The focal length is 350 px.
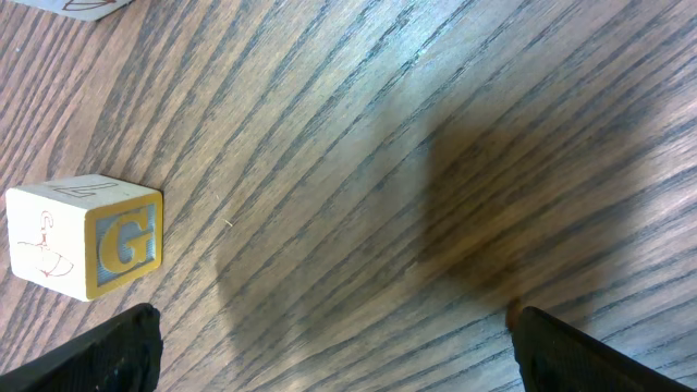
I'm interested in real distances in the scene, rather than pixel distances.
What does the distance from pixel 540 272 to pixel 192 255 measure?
0.370ft

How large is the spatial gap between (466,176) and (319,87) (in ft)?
0.158

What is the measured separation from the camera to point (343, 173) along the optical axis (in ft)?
0.343

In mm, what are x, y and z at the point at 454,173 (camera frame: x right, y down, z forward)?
(30, -6, 96)

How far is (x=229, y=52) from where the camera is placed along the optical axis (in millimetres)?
107

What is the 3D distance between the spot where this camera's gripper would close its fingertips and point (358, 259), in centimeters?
2.1

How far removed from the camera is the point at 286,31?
0.100m

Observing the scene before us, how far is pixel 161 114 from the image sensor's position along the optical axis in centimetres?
11.8

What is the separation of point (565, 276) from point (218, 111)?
0.112m

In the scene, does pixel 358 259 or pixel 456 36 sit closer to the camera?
pixel 456 36

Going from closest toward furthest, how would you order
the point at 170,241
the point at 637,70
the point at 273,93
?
the point at 637,70
the point at 273,93
the point at 170,241

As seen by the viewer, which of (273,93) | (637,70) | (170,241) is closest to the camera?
(637,70)

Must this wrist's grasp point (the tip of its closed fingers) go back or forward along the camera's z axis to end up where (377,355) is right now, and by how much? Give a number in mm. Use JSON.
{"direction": "forward", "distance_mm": 20}

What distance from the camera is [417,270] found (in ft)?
0.343

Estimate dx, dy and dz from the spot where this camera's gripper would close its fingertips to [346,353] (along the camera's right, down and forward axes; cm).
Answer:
(0.1, 1.8, 2.3)

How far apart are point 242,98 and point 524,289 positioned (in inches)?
3.90

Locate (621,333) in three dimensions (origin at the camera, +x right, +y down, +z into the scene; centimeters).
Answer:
(7.3, 3.7, 9.2)

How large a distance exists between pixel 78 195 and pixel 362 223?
0.289 ft

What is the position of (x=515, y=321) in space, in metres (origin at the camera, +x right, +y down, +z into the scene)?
(0.048, 0.036, 0.099)

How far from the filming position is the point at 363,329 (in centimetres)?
11.4

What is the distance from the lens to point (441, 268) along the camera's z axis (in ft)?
0.335

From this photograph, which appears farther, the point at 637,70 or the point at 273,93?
the point at 273,93

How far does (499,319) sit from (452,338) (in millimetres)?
15

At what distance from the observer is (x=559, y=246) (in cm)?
9.2

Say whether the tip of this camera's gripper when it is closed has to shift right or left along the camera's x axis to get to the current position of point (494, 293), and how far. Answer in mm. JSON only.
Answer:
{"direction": "right", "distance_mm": 42}

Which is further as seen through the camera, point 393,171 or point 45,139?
point 45,139

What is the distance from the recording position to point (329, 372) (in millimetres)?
121
